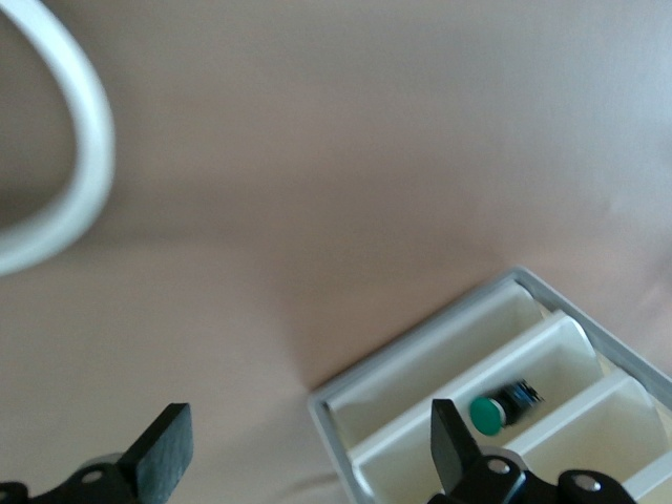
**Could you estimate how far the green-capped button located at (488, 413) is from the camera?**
408 mm

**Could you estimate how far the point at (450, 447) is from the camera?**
120 mm

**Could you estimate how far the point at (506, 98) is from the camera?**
320 mm

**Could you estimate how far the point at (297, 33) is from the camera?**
230 mm

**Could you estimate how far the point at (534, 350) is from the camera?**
411 mm

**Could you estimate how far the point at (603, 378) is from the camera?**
364 mm

